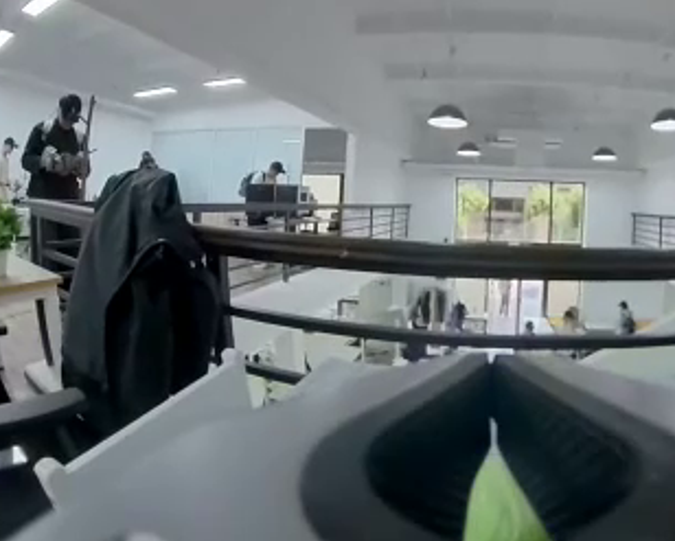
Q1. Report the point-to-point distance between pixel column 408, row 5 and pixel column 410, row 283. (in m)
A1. 4.89

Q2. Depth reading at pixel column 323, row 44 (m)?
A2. 3.56

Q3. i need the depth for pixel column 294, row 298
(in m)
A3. 3.71

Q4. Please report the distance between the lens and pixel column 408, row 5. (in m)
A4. 3.09

